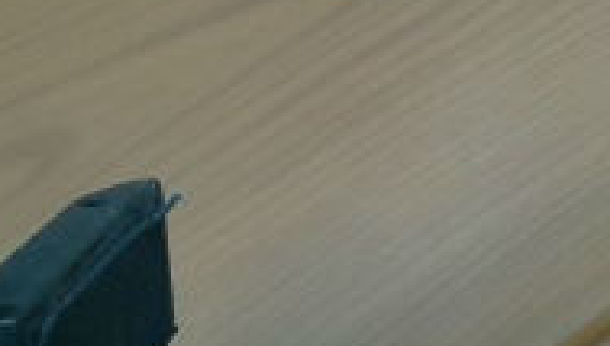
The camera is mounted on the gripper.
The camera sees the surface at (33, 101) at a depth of 20cm.
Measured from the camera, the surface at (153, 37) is 21cm away.
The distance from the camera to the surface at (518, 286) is 15cm.
